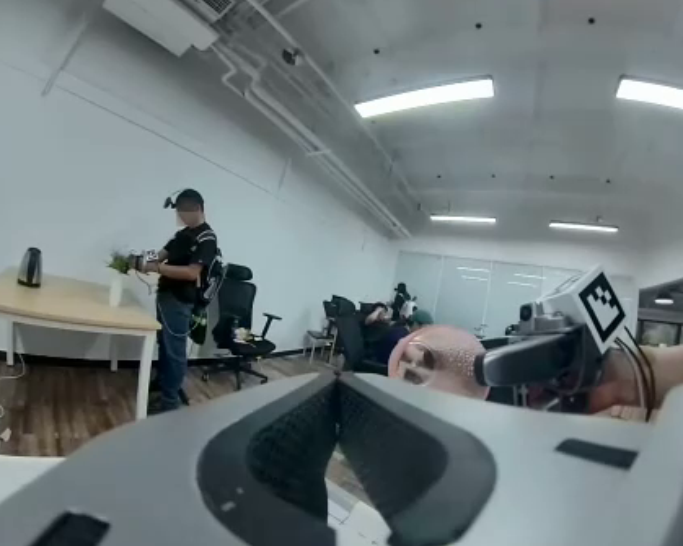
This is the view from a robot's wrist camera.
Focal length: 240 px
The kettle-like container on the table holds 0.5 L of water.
what is distance between the person at <188, 279> and the point at <378, 191>
Answer in a sentence.
Answer: The distance is about 13.7ft.
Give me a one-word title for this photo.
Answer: Workspace
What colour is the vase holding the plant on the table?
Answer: White
What distance is the person at <188, 279> from the camera at? Answer in a sentence.
Answer: It's about 4.7ft away.
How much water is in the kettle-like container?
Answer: 0.5 L
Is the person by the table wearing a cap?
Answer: Yes, they are
